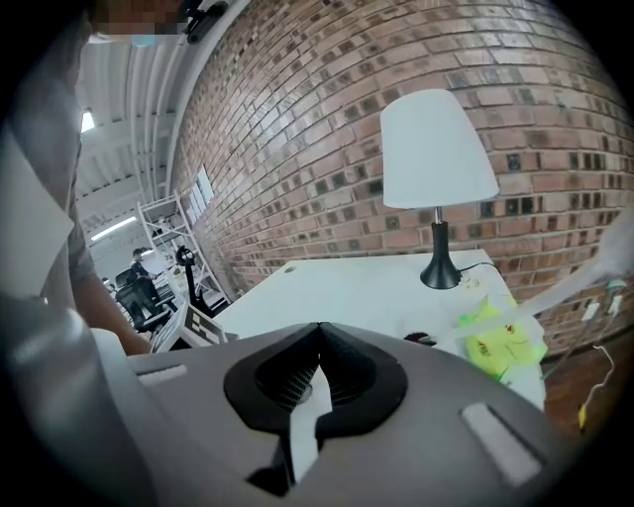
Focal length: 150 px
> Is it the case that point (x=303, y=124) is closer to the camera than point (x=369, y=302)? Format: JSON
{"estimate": false}
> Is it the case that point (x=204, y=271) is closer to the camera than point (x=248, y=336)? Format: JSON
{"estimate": false}
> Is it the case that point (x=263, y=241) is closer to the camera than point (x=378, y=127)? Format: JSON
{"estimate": false}
